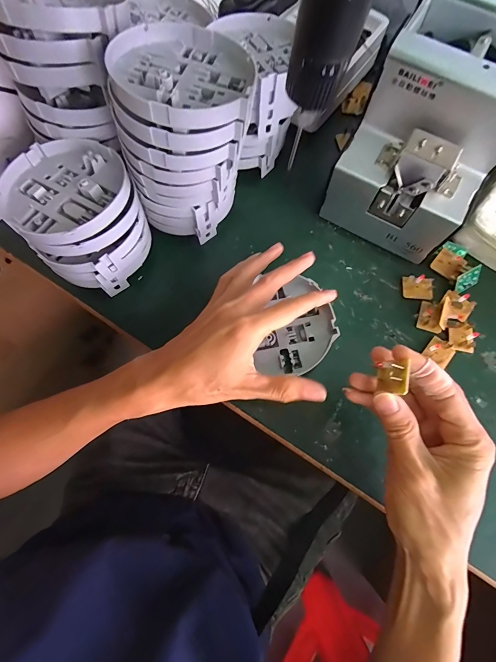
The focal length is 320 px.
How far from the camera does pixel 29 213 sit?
0.266 meters

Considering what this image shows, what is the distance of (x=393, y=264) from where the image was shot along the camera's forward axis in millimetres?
351

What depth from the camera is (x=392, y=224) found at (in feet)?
1.030

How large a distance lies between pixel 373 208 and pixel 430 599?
0.314 metres

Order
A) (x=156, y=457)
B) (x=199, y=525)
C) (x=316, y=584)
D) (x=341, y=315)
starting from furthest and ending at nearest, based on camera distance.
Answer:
(x=316, y=584) → (x=156, y=457) → (x=199, y=525) → (x=341, y=315)

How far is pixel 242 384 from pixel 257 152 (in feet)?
0.845

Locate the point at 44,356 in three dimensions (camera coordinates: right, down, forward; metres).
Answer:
(-0.433, 0.054, 0.682)

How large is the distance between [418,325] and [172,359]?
248mm

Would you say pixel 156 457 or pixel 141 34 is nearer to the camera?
pixel 141 34

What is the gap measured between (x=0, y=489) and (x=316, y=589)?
2.864ft

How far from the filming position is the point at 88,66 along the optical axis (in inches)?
9.84

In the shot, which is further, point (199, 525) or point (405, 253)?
point (199, 525)

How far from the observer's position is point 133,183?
29.3 cm

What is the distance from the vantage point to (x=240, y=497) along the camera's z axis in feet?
1.525

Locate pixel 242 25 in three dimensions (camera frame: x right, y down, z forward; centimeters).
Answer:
(-0.6, -30.0, 31.5)

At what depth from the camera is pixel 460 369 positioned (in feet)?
1.045

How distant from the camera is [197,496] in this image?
1.503 ft

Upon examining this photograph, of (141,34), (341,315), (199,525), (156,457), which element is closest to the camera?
(141,34)

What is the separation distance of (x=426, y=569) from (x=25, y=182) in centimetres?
42.9

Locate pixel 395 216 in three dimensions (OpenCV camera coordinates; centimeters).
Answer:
(14.0, -10.9, 30.5)

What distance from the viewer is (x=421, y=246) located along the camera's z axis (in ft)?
1.057

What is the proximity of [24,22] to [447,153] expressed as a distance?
330mm
